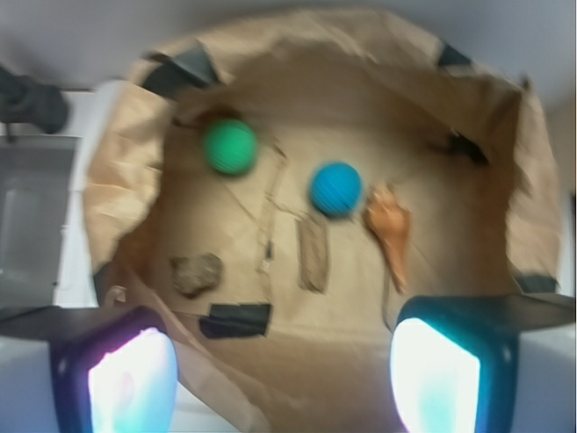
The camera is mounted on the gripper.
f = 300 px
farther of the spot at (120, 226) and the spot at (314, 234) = spot at (314, 234)
